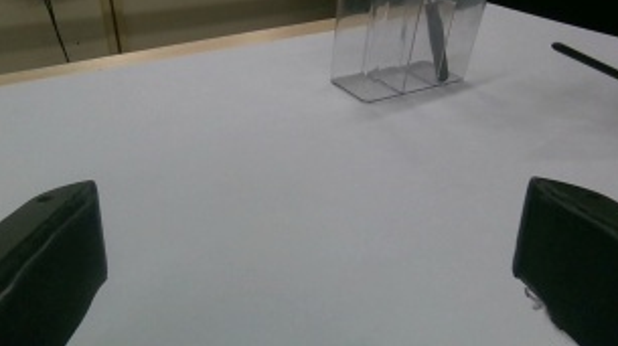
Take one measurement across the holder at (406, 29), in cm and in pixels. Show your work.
Real span ≈ 13.2 cm
Opposite edges: (335, 32), (477, 32)
Apparent span = 477 − 335 = 142 px
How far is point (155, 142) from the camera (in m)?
0.33
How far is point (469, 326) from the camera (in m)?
0.20
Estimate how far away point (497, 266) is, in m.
0.23
